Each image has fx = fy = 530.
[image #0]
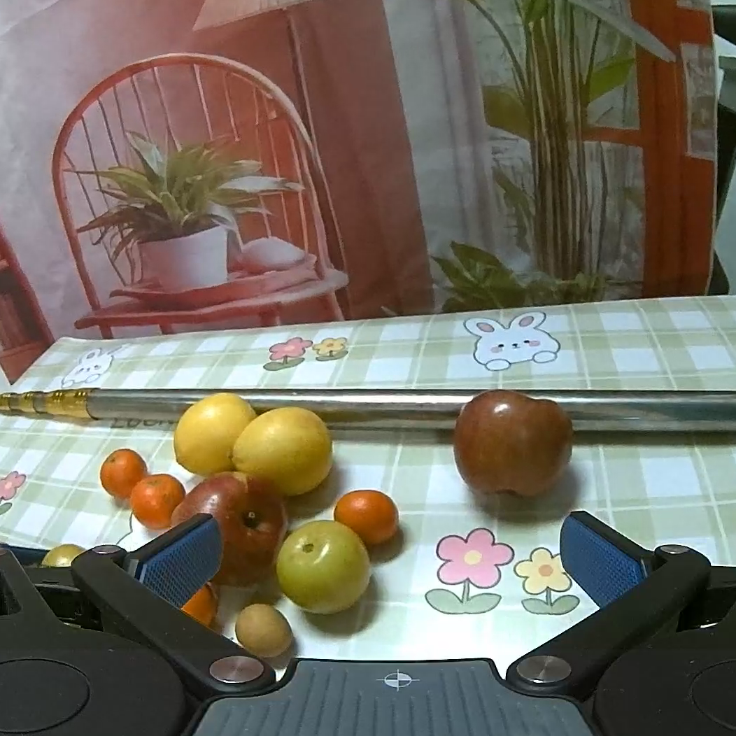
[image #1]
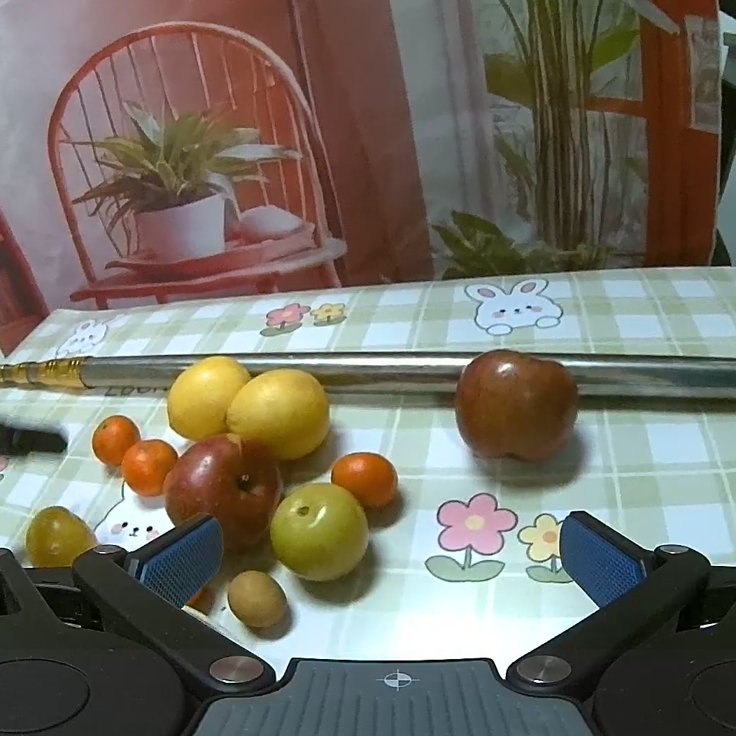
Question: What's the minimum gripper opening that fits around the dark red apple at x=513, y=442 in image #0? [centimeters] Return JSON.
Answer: {"estimate_cm": 6.4}

